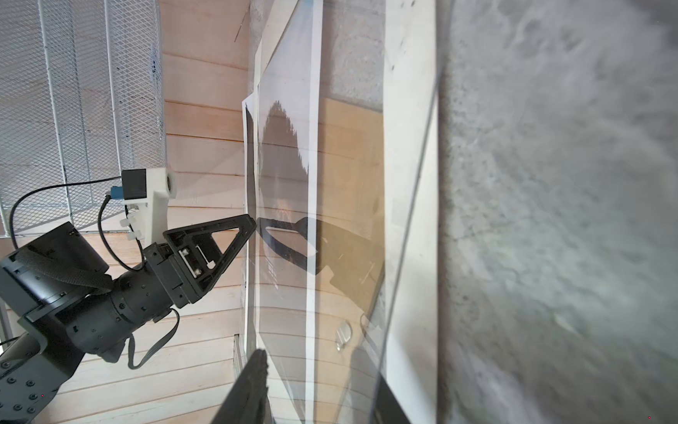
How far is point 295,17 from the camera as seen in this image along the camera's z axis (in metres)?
0.196

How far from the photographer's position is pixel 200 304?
22.64 inches

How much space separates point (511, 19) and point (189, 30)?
521mm

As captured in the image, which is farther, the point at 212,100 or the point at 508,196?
the point at 212,100

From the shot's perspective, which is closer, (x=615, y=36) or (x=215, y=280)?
(x=615, y=36)

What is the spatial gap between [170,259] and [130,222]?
0.289 feet

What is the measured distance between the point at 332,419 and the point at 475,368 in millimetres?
113

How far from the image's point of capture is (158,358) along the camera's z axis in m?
0.565

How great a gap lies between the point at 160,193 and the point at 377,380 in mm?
273

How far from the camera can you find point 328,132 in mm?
149

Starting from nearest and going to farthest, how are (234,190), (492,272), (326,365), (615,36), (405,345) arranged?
(615,36) → (492,272) → (405,345) → (326,365) → (234,190)

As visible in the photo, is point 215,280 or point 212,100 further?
point 212,100

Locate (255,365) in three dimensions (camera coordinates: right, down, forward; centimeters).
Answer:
(-2.7, 4.6, 8.0)

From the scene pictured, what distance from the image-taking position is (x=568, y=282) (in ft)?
0.204

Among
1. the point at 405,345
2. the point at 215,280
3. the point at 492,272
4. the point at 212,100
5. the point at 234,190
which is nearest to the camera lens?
the point at 492,272

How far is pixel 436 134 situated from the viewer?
89 mm

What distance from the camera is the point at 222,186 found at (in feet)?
1.716

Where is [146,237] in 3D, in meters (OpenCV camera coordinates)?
(-0.209, 0.026, 0.258)

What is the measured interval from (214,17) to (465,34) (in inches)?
19.98

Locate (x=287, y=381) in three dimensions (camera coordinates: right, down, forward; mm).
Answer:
(-48, 144, 230)

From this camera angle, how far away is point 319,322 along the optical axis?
166 millimetres

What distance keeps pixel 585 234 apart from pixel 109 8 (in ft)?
1.507

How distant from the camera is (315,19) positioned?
163 millimetres
